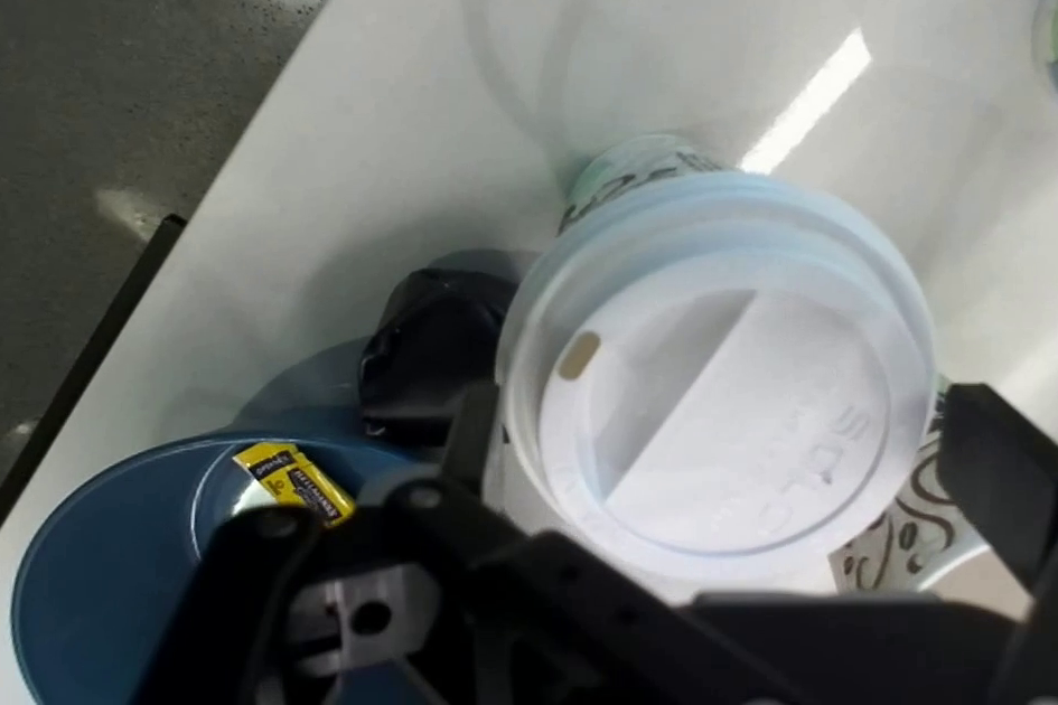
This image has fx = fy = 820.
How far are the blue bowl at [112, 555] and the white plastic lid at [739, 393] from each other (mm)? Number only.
229
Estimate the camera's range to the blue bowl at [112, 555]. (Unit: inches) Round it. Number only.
11
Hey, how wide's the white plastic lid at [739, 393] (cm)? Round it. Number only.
7
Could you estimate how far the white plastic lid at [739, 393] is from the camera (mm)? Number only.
154
